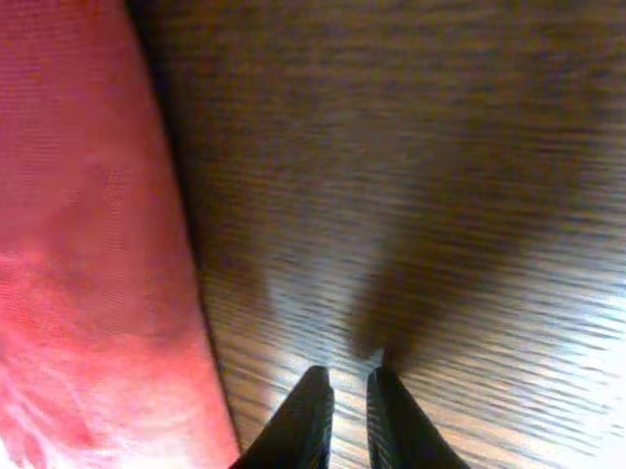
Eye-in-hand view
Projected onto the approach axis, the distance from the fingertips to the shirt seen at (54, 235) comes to 1.1 centimetres.
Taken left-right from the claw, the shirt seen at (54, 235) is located 6.4 centimetres left.
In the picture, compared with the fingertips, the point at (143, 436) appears lower.
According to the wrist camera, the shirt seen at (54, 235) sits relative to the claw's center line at 3.2 centimetres up.
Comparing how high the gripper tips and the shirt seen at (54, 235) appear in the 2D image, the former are lower.
